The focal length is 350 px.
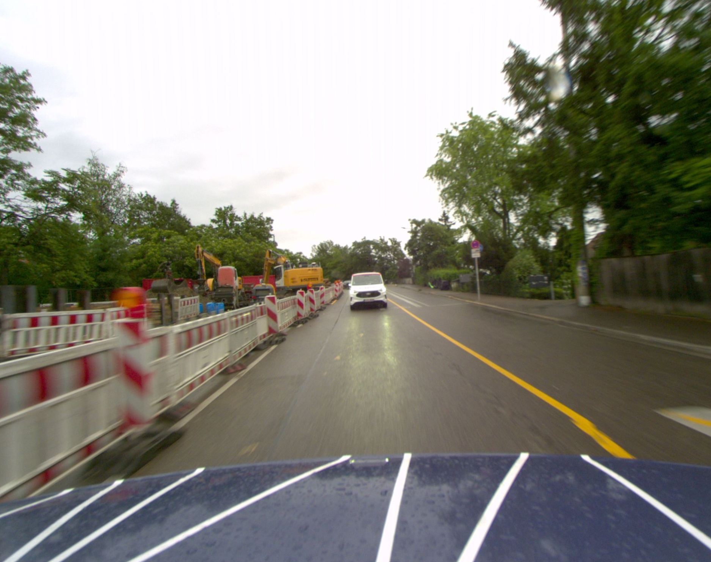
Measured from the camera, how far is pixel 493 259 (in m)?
19.5

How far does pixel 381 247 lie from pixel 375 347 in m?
63.0

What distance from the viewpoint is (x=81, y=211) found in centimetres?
2633

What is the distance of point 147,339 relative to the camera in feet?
43.7

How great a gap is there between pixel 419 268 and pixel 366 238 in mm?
27094

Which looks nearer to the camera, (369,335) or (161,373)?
(161,373)

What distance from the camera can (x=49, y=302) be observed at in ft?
37.1

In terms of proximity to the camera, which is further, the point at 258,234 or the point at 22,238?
the point at 258,234

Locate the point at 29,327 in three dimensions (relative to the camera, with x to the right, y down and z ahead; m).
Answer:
(-7.50, 1.09, 9.51)

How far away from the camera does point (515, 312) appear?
39.8 ft

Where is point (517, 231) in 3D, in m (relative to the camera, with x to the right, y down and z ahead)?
(13.03, -3.95, 25.65)

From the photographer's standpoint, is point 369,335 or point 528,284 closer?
point 369,335

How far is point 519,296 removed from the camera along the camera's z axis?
17.3 meters

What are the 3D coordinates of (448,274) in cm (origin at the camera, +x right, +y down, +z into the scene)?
(879, -62, 3081)

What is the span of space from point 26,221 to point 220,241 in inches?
669

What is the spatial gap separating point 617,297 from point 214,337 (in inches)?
436

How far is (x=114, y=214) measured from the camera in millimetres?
31320

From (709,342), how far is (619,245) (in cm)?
483

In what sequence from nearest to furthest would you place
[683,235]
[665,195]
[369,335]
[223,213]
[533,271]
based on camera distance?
1. [665,195]
2. [683,235]
3. [369,335]
4. [533,271]
5. [223,213]

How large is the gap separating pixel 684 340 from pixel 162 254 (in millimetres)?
40144

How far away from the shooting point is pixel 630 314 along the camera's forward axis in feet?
29.3

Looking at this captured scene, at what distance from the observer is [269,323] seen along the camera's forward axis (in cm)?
972

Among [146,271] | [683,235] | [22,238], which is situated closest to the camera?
[683,235]
